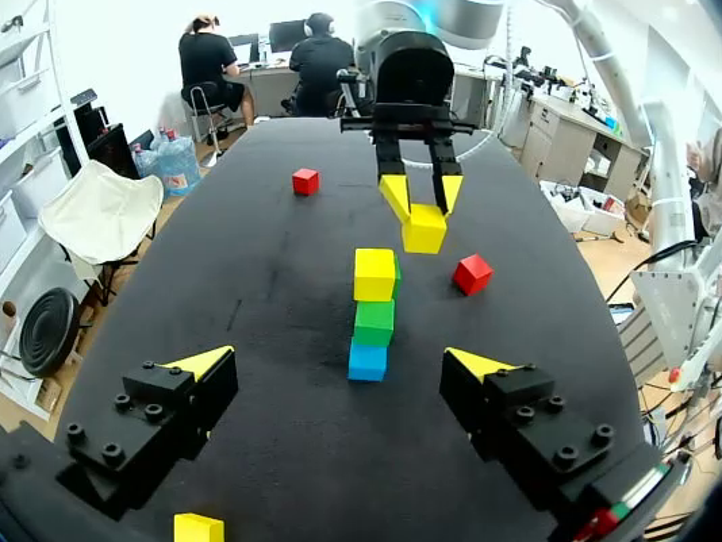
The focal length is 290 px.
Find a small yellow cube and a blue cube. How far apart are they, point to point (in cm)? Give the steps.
Small yellow cube: pixel (425, 229), depth ≈ 22.2 cm
Blue cube: pixel (368, 360), depth ≈ 21.9 cm
Difference across the image ≈ 11.6 cm
Depth difference = 22.2 − 21.9 = 0.3 cm
Distance = √(difference across the image² + depth difference²) = √(11.6² + 0.3²) = 11.6 cm
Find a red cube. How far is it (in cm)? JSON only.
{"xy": [473, 275], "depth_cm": 28.1}
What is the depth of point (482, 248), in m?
0.36
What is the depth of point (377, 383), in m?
0.23
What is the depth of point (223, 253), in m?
0.35
